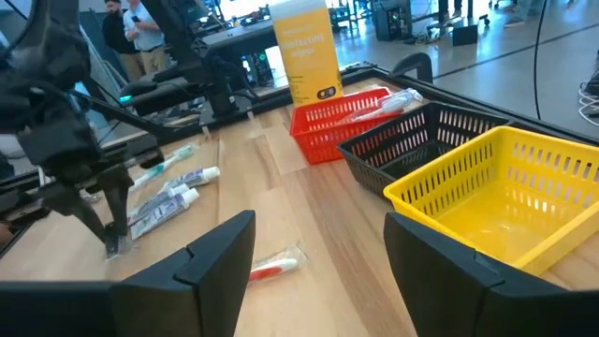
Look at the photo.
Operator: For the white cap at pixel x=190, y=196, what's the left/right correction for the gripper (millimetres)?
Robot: left by 160 mm
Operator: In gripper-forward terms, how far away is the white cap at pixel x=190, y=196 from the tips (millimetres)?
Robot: ~287 mm
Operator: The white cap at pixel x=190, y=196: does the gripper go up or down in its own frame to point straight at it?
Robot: down
